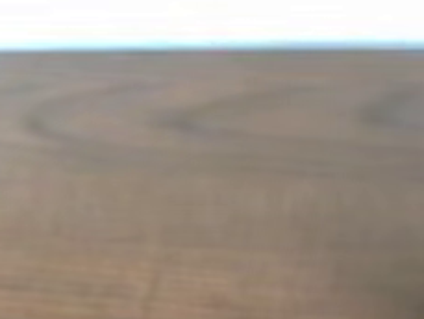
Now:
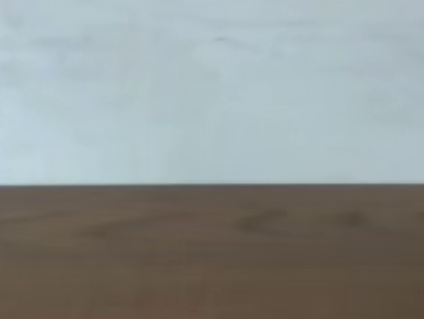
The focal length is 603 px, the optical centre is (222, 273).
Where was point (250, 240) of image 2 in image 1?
[378, 141]
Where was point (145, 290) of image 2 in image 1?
[238, 222]
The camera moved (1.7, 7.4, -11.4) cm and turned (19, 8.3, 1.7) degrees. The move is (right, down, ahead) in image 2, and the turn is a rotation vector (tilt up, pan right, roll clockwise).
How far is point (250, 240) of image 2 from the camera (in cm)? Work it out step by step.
In image 1: (378, 141)
Lens distortion: small
With the camera's turn undone = (378, 141) rotated by (-19, -8.3, -1.7) degrees = (284, 341)
Disparity in y = 341 - 240 = 101 px
Pixels from centre = 341 - 273 = 68 px
Depth = (focal length * move down - pixels from centre * move ahead) / disparity = (603 * 7.4 - 68 * (-11.4)) / 101 = (4462.2 - (-775.2)) / 101 = 5237.4 / 101 = 51.9 cm
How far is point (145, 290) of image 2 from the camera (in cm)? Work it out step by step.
In image 1: (238, 222)
Lens distortion: small
With the camera's turn undone = (238, 222) rotated by (-19, -8.3, -1.7) degrees = (150, 427)
Disparity in y = 427 - 290 = 137 px
Pixels from centre = 427 - 273 = 154 px
Depth = (focal length * move down - pixels from centre * move ahead) / disparity = (603 * 7.4 - 154 * (-11.4)) / 137 = (4462.2 - (-1755.6)) / 137 = 6217.8 / 137 = 45.4 cm
